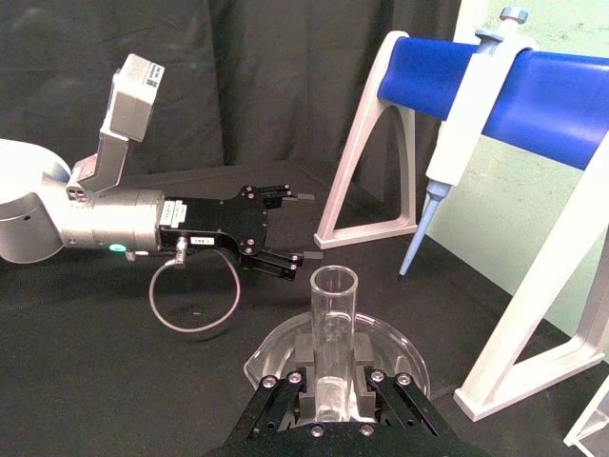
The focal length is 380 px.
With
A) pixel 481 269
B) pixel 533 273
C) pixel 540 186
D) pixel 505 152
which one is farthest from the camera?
pixel 481 269

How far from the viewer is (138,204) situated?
1.065ft

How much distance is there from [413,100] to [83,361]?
0.41 metres

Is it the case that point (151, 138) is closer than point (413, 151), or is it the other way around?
point (413, 151)

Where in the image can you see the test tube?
[333,327]

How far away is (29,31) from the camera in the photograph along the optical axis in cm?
55.7

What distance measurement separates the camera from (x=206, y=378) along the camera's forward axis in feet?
1.09

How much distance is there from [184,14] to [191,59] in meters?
0.07

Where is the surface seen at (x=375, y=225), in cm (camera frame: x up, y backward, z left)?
(0.6, -57.2, -10.9)

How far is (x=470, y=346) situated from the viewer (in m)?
0.39

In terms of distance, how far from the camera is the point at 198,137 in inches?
28.57

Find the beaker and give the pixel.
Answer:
(396, 347)

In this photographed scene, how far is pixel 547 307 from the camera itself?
264 mm

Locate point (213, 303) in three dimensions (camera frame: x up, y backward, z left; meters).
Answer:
(-0.082, -0.414, 0.100)

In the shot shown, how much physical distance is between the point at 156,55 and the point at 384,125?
487 mm

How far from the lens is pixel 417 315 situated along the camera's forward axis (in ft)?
1.39

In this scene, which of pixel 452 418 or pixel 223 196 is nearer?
pixel 452 418

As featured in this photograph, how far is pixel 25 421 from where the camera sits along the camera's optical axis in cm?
28.8

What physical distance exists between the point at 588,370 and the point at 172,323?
0.41m
